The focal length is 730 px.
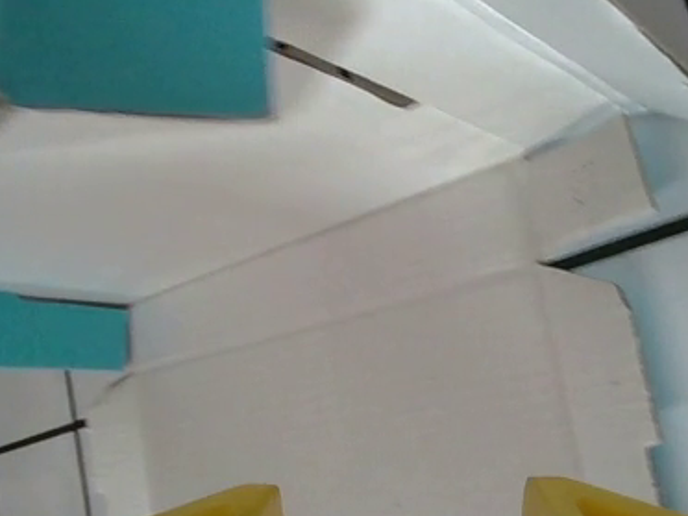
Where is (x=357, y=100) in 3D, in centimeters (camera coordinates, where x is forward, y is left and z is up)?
(14.8, -0.3, 3.2)

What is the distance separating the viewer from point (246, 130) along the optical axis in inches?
6.11

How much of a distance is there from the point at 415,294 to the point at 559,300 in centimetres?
4.5

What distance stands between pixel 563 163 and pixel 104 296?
0.19 meters

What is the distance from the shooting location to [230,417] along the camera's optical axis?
265 millimetres

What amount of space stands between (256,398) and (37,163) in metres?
0.12

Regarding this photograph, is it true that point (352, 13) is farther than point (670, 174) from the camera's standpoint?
No

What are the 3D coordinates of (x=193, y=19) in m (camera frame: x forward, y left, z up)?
(0.098, 0.020, 0.032)

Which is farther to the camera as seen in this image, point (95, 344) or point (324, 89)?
point (95, 344)

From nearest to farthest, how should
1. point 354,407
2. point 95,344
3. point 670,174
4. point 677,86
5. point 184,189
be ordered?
point 677,86
point 670,174
point 184,189
point 354,407
point 95,344

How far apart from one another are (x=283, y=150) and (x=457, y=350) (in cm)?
7.3

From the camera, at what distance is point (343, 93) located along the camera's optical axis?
144 millimetres

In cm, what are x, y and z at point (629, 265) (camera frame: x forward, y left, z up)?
(16.6, -6.6, -0.2)

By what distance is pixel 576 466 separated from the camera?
175mm

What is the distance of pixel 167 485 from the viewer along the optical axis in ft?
0.95

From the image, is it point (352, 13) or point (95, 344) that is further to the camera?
point (95, 344)

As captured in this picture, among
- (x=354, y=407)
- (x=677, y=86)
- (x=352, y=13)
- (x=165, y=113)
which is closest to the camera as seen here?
(x=165, y=113)

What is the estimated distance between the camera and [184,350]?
283mm

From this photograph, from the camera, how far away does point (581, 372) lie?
17.4 centimetres

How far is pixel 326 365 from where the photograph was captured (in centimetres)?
23.2

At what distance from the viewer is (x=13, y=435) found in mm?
383

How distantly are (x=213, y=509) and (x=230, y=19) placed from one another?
0.06 m

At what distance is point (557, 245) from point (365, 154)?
0.05 meters
